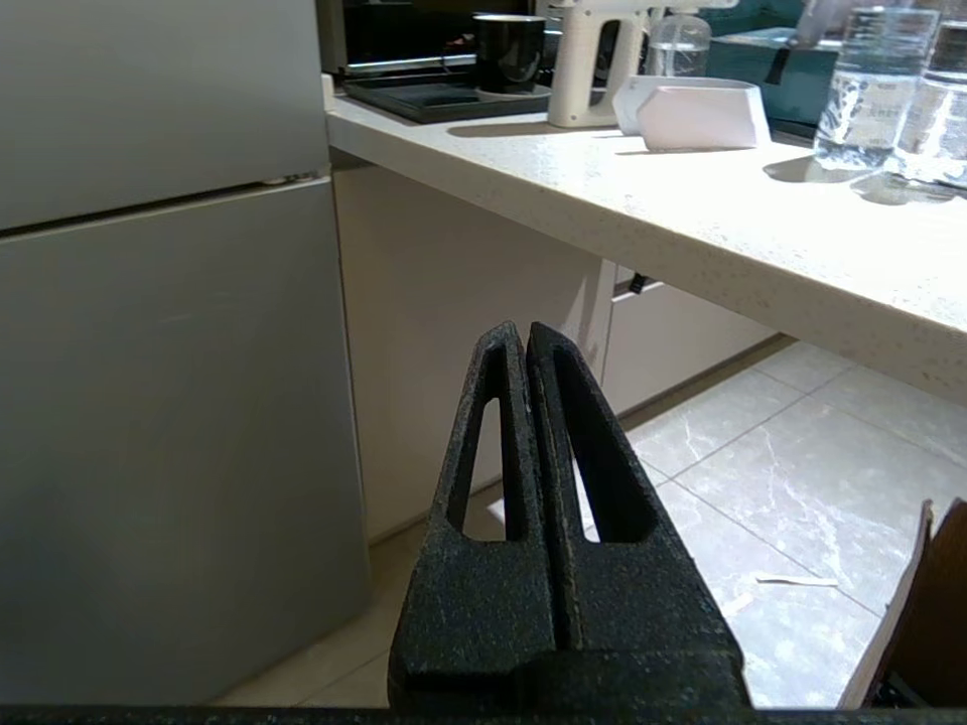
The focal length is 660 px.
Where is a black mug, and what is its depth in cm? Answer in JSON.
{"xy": [509, 33], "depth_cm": 80.3}
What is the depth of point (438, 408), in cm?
118.2
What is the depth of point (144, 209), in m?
0.674
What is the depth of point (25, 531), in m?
0.727
